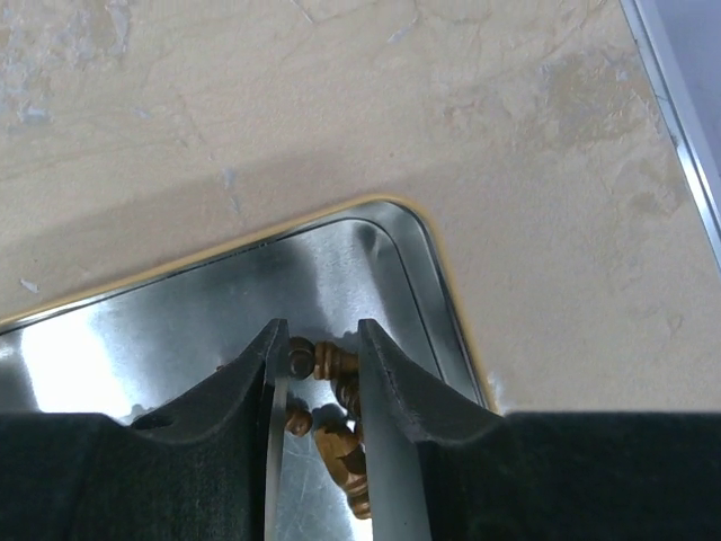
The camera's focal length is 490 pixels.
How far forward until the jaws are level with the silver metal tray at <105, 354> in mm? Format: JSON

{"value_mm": 15}

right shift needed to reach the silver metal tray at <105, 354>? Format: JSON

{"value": false}

